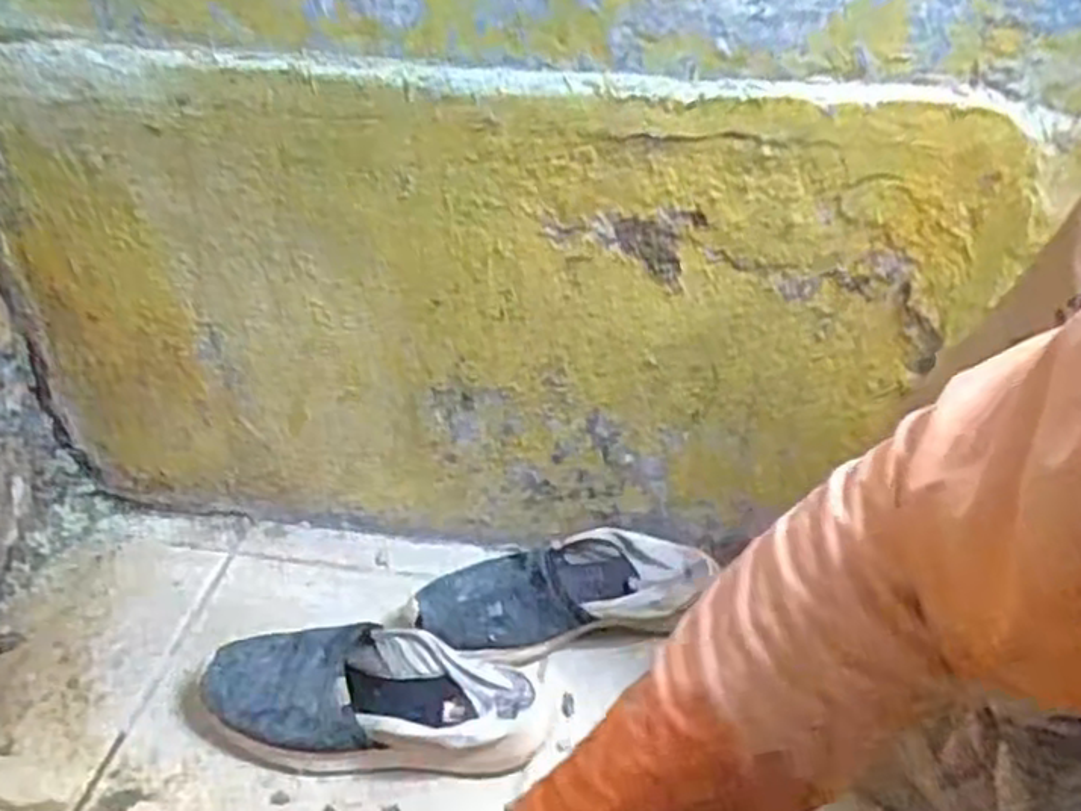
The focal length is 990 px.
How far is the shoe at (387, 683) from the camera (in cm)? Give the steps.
Edge pixels: (201, 695), (533, 683)
Physical span across the line of sight ≈ 24.9 cm
Apparent span = √((533 - 201)² + (695 - 683)²) = 332 px
Distance = focal length × physical span / apparent span = 990 × 24.9 / 332 = 74.2 cm
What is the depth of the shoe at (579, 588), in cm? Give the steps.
Edge pixels: (406, 624), (714, 561)
Physical span across the line of sight ≈ 26.7 cm
Apparent span = √((714 - 406)² + (624 - 561)²) = 314 px
Distance = focal length × physical span / apparent span = 990 × 26.7 / 314 = 84.2 cm
